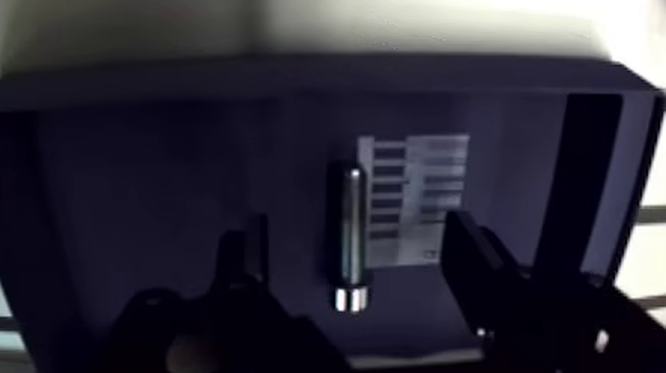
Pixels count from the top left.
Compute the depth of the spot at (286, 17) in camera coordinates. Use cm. 16.2 cm.
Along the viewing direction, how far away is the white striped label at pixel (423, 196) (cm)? 19.0 cm.
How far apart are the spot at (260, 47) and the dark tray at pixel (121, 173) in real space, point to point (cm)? 6.1 cm.
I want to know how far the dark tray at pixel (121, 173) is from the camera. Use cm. 17.6 cm.
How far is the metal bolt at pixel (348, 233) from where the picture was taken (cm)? 18.5 cm.
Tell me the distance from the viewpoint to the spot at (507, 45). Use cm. 17.3 cm.
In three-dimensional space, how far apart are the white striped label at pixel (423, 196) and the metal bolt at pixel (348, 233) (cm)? 2.8 cm.
